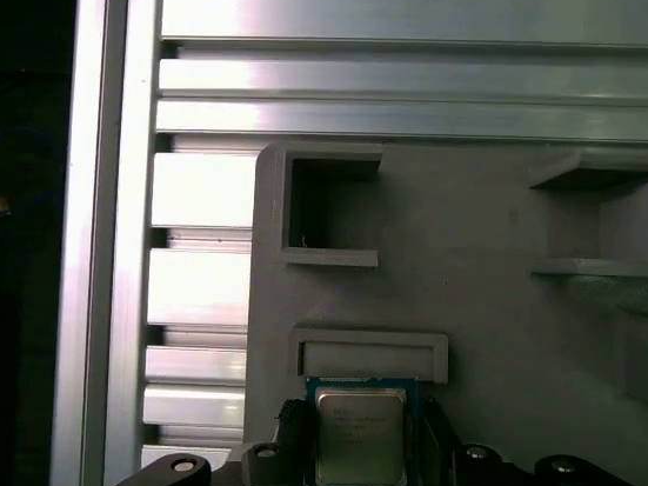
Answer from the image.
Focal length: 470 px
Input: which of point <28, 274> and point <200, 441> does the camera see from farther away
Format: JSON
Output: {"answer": "point <28, 274>"}
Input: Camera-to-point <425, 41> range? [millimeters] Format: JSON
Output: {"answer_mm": 191}
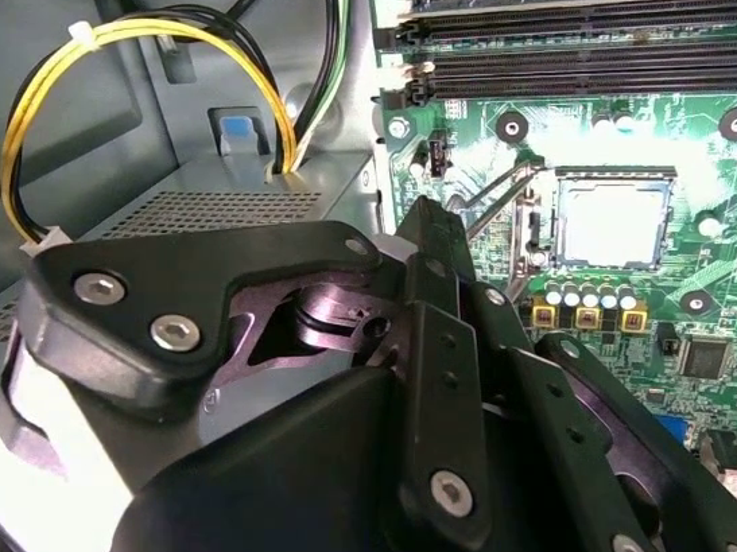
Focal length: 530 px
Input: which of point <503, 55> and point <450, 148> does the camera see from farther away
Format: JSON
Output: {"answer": "point <450, 148>"}
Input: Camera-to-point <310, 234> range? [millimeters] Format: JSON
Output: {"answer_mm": 109}
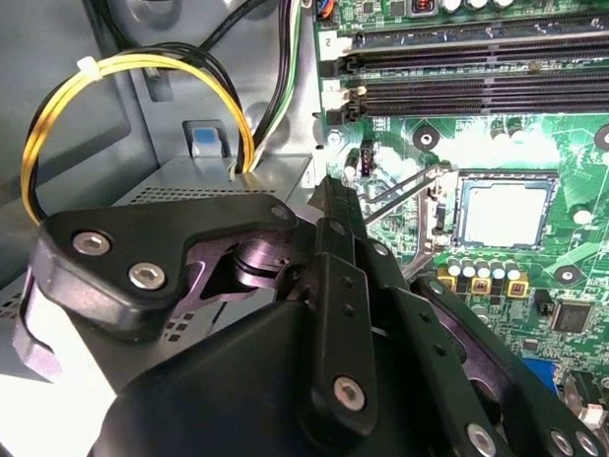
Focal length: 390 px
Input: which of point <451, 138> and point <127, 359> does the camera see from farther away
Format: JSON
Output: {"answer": "point <451, 138>"}
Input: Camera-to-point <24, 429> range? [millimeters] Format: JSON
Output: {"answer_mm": 121}
